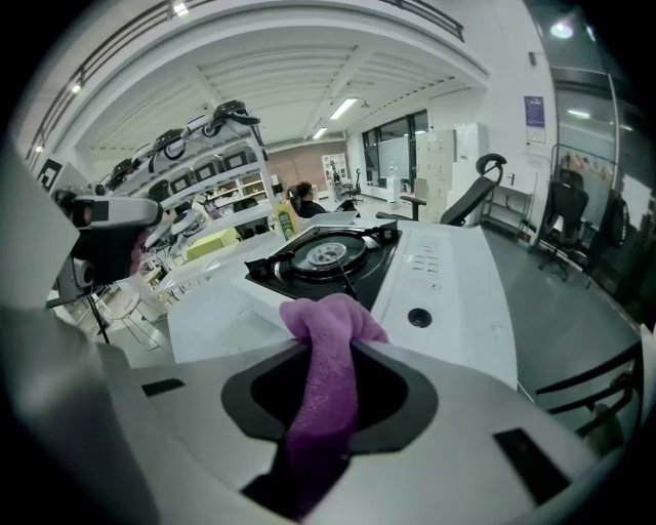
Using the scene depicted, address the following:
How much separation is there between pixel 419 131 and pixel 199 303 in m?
4.949

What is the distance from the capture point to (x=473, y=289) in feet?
0.727

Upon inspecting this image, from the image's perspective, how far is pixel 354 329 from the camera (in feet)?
0.319

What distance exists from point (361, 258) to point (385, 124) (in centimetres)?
577.7

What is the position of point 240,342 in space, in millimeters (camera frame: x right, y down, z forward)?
(-156, 134, 224)

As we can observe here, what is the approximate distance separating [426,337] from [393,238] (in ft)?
0.619

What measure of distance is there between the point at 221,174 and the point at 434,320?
5.133 feet

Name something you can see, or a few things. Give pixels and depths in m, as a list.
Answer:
- cloth (328, 355): 0.075 m

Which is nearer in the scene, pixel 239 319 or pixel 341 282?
pixel 341 282

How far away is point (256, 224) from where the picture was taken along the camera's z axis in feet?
6.711

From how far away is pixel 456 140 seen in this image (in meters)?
1.719

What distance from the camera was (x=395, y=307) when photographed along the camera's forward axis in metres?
0.145

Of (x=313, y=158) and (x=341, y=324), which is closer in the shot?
(x=341, y=324)

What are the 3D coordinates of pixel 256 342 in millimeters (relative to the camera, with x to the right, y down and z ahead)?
(-123, 128, 222)

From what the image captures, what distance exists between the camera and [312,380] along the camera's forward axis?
73mm

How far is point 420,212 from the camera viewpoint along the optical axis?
3.034 meters

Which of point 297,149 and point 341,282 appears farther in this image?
point 297,149

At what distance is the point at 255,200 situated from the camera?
185.7 cm
